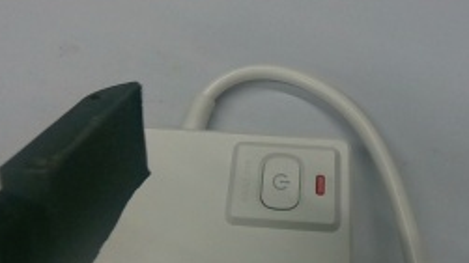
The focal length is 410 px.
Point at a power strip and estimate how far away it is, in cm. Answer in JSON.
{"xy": [234, 230], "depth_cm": 13.2}
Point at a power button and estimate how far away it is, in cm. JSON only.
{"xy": [281, 191], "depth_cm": 13.7}
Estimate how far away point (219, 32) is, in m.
0.20
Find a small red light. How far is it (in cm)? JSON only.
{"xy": [318, 178], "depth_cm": 13.8}
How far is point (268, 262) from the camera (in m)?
0.13
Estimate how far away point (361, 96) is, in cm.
18.3
